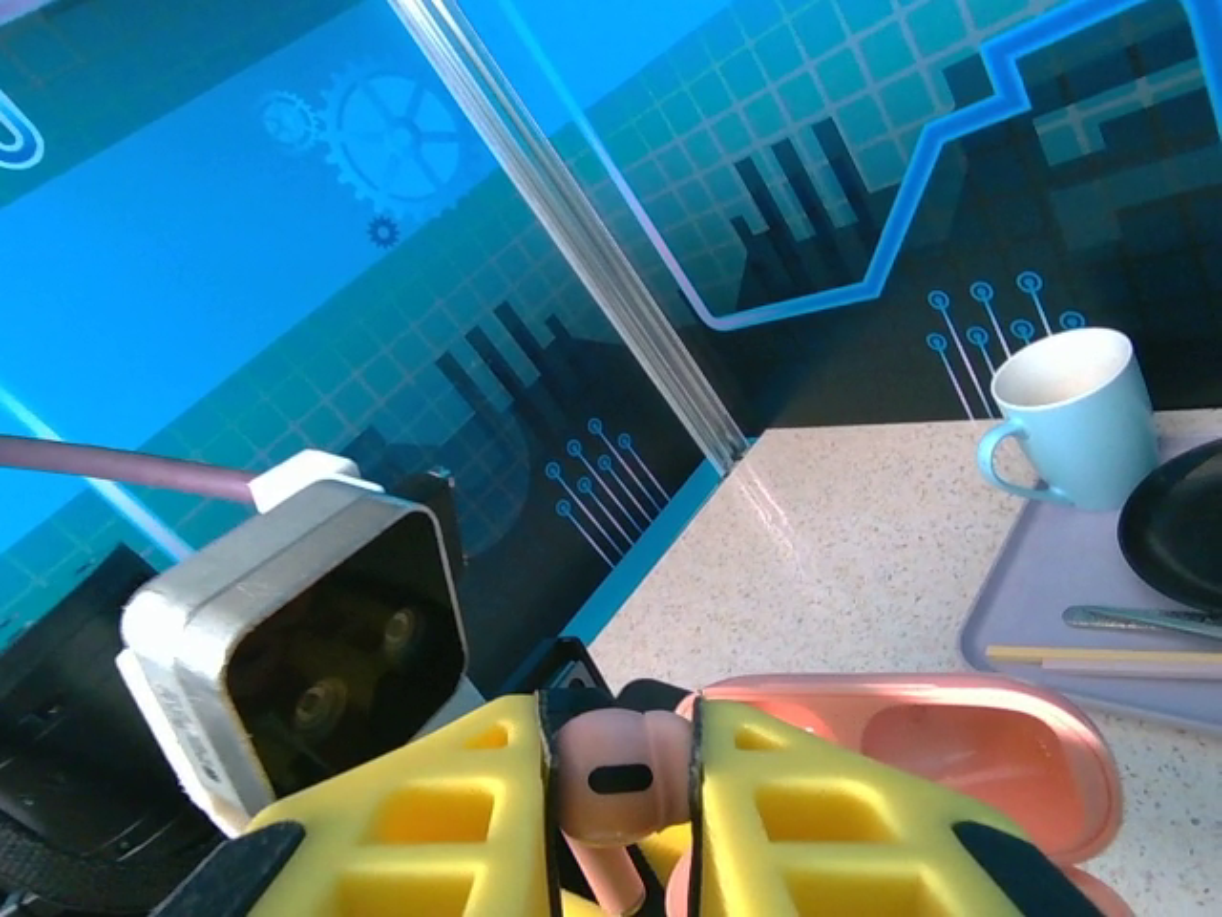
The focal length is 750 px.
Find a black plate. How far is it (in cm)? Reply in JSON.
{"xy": [1169, 533], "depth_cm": 44.7}
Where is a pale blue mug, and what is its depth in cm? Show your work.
Position in the image: (1079, 438)
Edges: (1059, 500), (1093, 330)
Size in the image = sqrt((1093 - 1059)^2 + (500 - 330)^2) = 173 px
Actual size: about 11.6 cm
Distance from the camera = focal length * actual size / size in the image = 750 * 11.6 / 173 = 50.3 cm
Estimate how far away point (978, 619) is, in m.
0.494
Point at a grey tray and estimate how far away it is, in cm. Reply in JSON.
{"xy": [1058, 562], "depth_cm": 49.4}
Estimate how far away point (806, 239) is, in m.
0.659
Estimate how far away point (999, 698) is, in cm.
8.8
